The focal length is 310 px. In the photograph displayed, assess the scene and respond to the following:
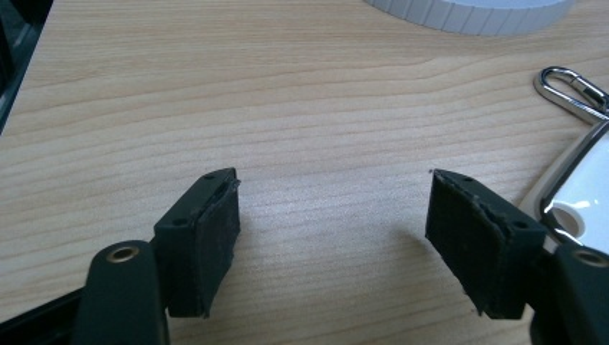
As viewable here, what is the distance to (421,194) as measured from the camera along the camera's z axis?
11.8 centimetres

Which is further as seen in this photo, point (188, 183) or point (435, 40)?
point (435, 40)

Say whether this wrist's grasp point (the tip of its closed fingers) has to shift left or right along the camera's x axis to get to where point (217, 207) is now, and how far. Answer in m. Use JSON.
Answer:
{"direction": "left", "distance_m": 0.030}

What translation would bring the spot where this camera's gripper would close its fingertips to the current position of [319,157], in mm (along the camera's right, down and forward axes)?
(-4, -14, 10)

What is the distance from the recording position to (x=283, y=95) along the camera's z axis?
13.8 cm

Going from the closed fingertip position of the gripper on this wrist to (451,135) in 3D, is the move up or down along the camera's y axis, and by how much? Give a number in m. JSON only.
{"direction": "up", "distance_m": 0.023}

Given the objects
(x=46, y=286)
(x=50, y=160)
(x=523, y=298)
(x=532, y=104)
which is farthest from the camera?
(x=532, y=104)

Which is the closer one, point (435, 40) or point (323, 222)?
point (323, 222)

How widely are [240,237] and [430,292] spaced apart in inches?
2.55

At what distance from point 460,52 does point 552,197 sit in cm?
9.1

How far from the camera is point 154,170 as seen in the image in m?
0.12

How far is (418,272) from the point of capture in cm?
10.3

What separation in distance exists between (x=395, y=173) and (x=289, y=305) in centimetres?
6.3

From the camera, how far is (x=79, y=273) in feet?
0.32

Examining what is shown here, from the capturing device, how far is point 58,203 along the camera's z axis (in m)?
0.11

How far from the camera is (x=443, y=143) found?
131 mm

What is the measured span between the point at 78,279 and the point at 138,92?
0.08 meters

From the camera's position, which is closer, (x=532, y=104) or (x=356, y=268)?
(x=356, y=268)

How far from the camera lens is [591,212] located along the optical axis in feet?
0.34

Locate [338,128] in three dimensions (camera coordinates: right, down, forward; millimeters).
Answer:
(14, -19, 131)

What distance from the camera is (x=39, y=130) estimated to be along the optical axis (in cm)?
12.1

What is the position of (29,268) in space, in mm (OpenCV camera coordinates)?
(-86, 30, 96)

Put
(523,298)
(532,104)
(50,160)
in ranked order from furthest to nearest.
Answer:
(532,104) → (50,160) → (523,298)

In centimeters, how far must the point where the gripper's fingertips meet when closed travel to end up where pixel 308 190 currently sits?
0.9

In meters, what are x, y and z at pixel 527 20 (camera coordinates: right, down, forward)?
(0.120, -0.081, 0.166)

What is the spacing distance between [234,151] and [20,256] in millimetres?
75

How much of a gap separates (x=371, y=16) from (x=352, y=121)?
0.251 feet
